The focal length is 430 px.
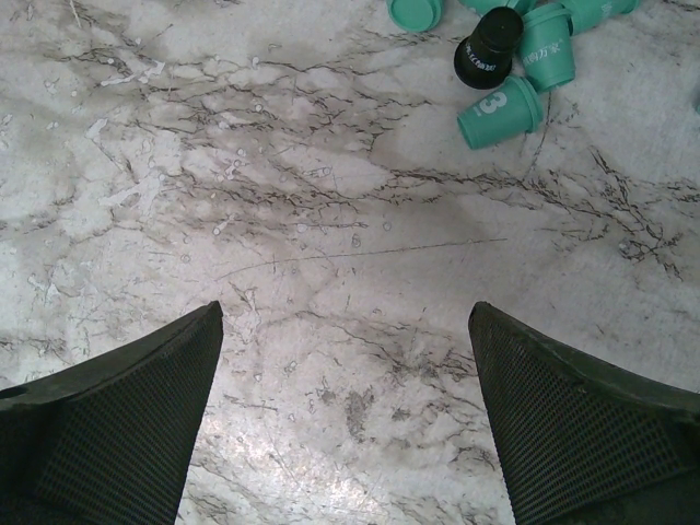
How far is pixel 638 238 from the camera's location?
0.868 ft

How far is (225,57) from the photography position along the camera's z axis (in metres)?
0.292

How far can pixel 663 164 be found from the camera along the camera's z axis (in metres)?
0.267

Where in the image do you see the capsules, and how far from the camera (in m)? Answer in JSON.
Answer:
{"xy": [502, 113], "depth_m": 0.247}

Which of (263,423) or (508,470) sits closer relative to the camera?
(508,470)

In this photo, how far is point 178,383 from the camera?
0.367ft

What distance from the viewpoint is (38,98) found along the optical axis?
0.299m

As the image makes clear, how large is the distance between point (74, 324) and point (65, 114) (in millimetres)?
146

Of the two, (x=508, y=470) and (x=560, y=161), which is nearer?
(x=508, y=470)

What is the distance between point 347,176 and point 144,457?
0.216m

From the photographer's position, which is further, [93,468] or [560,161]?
[560,161]

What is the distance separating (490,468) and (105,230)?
29.3cm

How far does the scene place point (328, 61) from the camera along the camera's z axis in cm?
28.7

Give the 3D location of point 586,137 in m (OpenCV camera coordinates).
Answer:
(0.149, -0.081, 0.271)

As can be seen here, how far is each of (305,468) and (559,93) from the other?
28.9cm

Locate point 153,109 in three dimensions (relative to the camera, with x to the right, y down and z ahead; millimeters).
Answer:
(-137, -107, 293)

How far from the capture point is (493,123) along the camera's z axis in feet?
0.821

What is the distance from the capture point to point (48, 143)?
296mm
